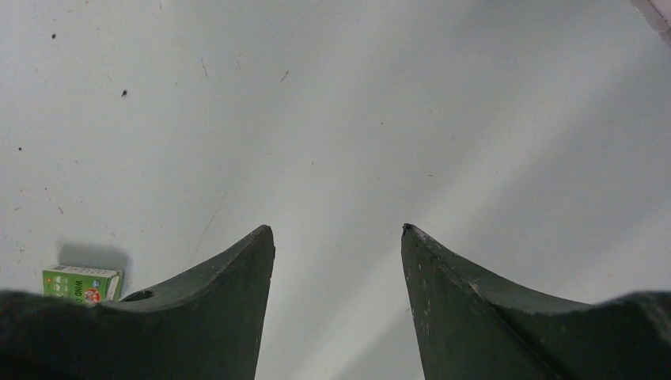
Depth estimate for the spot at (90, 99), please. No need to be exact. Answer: approx. 0.28 m
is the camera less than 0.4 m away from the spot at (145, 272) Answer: yes
